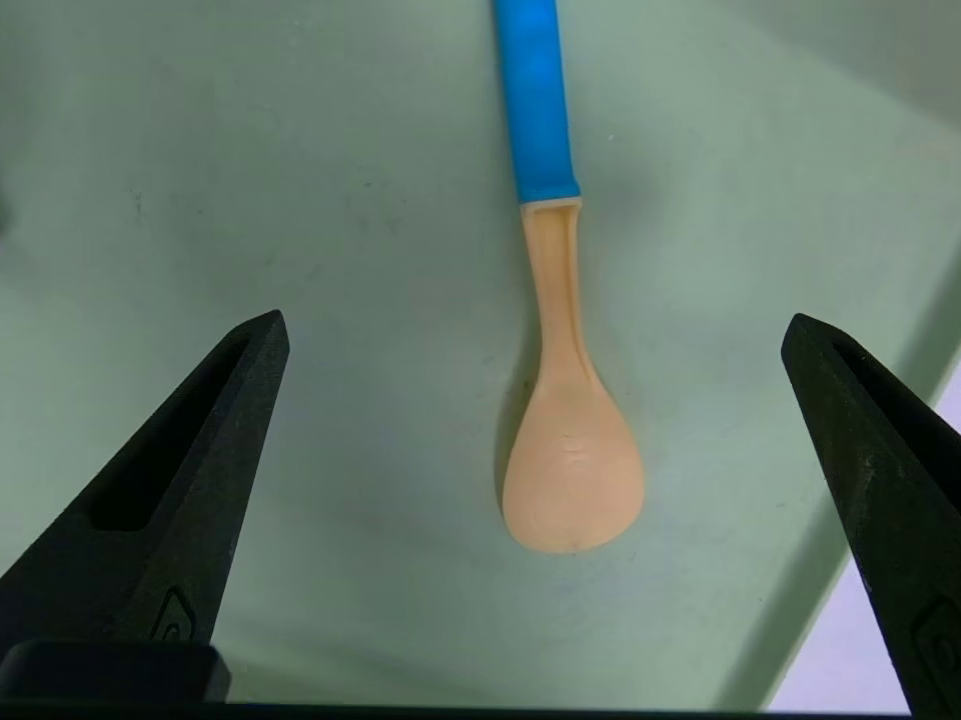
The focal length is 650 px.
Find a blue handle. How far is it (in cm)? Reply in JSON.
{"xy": [536, 78], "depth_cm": 15.4}
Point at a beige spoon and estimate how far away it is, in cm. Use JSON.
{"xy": [576, 473], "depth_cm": 17.6}
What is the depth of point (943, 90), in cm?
17.3
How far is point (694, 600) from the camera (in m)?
0.202
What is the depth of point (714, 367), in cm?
18.6
